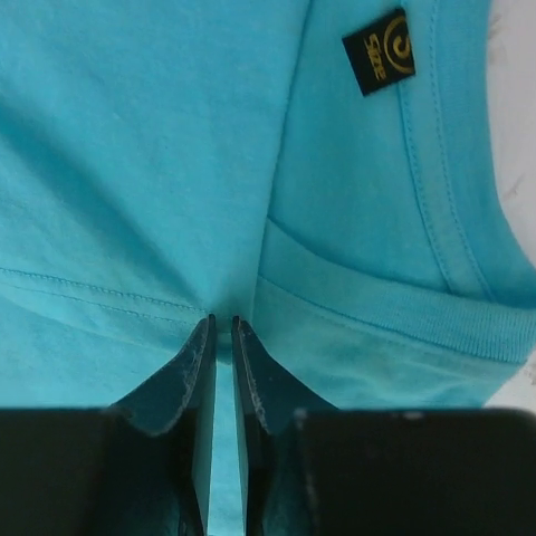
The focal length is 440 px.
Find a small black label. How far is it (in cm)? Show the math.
Position in the image: (379, 49)
Endpoints: (352, 65), (410, 39)
Size in the image = √((410 - 352)² + (65 - 39)²) = 64 px
Real size ≈ 1.6 cm
Depth = focal length × real size / size in the image = 440 × 1.6 / 64 = 11.0 cm
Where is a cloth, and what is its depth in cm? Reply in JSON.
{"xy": [105, 173], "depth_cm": 13.9}
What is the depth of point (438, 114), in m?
0.12
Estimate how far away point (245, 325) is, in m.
0.14
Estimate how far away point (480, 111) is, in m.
0.12
